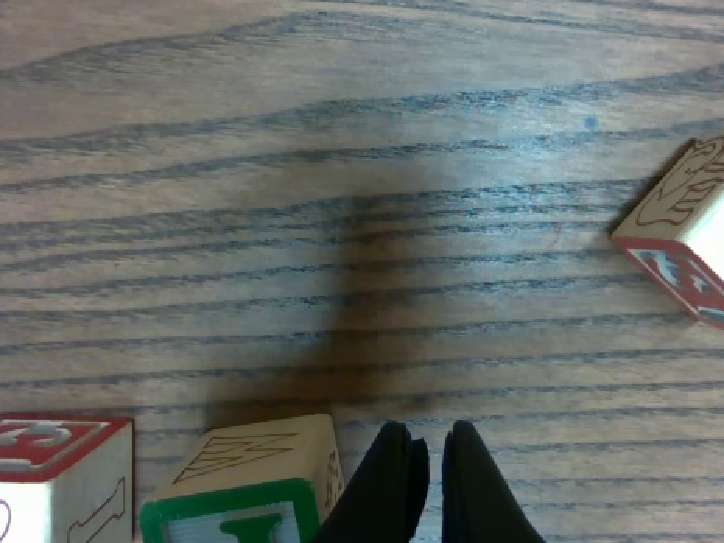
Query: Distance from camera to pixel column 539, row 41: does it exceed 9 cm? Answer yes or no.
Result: Yes.
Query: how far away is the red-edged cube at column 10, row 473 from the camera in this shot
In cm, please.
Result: 9.4 cm.
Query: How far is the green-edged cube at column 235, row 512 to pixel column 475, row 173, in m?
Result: 0.081 m.
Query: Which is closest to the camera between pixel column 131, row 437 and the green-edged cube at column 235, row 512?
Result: The green-edged cube at column 235, row 512.
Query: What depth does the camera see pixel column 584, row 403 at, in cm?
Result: 11.3 cm.
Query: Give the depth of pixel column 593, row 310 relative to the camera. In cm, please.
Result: 11.1 cm.
